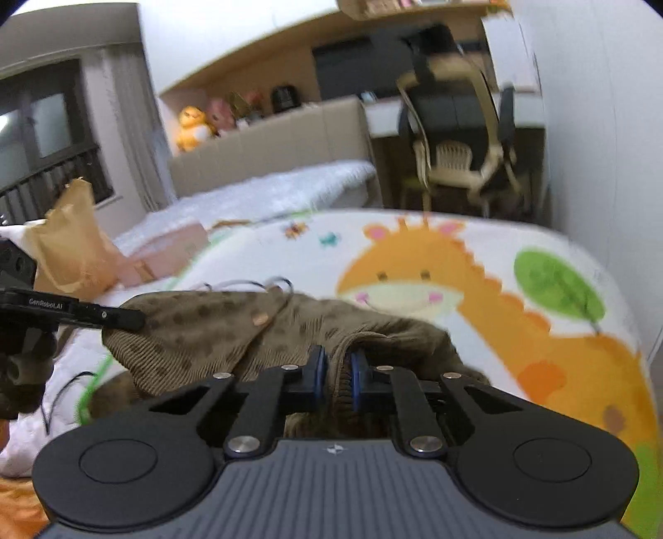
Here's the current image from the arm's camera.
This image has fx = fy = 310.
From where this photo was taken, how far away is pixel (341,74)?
1.61 m

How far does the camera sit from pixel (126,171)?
2.32 m

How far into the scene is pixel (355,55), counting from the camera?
1.54 m

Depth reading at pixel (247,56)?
1.62 m

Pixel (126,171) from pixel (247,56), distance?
1.64 m

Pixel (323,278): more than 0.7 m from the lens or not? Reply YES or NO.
NO

